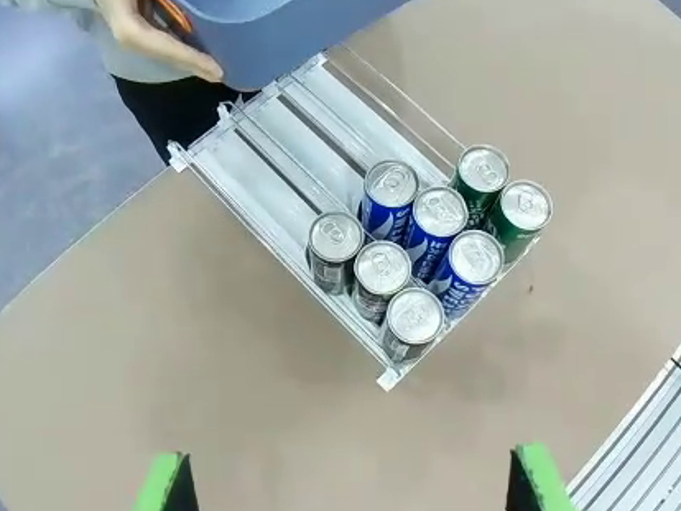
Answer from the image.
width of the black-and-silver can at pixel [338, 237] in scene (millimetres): 45
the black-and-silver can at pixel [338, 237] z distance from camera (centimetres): 54.7
